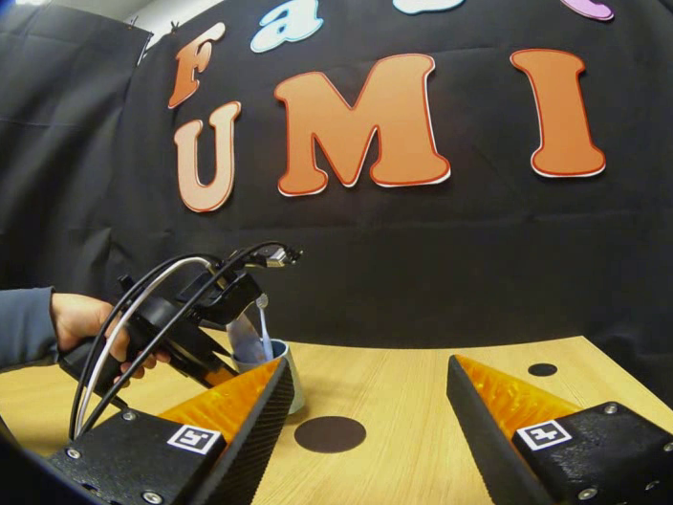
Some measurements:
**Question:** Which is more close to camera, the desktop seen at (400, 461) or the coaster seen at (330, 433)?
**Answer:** The desktop.

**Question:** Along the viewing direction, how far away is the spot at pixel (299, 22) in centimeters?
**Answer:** 56.7 cm.

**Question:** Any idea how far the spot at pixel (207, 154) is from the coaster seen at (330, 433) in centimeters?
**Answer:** 76.7 cm.

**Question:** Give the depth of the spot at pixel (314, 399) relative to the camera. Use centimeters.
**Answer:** 42.3 cm.

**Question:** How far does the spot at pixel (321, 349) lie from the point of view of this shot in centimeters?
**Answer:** 63.3 cm.

